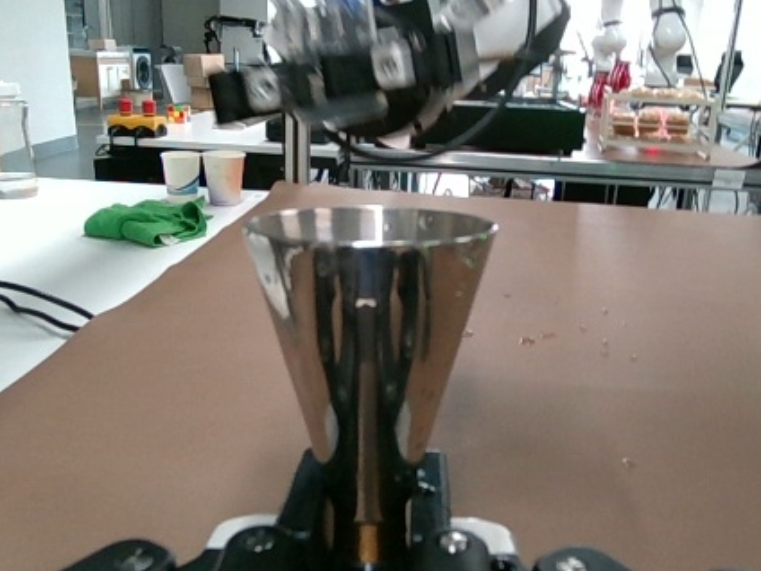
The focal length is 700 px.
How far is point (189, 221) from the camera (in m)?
1.03
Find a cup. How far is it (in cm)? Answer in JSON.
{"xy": [221, 164], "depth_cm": 120.7}
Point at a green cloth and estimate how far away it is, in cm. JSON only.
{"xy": [153, 225], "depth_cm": 98.1}
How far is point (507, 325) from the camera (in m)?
0.71
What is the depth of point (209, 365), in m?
0.60
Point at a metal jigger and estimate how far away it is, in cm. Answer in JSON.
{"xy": [368, 288], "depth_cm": 11.3}
